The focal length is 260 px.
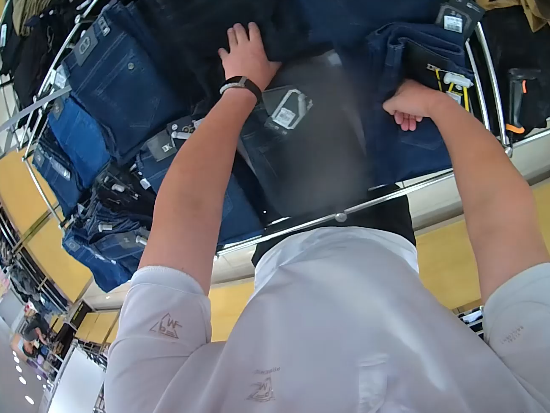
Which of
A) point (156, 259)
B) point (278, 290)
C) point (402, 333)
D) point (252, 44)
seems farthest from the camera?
point (252, 44)

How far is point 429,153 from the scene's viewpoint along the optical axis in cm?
43.8

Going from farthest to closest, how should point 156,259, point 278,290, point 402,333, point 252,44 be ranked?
point 252,44 → point 278,290 → point 156,259 → point 402,333

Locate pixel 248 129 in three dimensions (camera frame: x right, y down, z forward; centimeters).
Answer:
(-6.2, -16.9, 56.0)

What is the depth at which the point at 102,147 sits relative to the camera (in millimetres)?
699

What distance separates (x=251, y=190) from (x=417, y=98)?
0.432 m

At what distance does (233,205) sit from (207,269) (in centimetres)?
39.7

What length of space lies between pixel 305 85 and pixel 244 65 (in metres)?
0.139

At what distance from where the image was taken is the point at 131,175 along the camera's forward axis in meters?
0.686

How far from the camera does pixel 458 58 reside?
279mm

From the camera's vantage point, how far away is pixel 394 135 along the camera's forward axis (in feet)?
1.550

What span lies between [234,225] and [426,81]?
1.837 feet

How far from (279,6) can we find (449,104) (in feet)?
1.152

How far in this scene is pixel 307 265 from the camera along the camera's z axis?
1.171 feet

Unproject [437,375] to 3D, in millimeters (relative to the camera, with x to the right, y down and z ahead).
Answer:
(119, 138, 143)

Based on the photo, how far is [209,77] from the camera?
48.9 cm

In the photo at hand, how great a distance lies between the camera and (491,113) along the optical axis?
38.1 centimetres

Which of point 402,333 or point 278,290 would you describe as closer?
point 402,333

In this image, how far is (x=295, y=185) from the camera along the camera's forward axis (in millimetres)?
632

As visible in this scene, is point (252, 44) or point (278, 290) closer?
point (278, 290)

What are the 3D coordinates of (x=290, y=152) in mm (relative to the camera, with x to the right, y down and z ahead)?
(34, -122, 584)

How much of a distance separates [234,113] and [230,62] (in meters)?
0.143
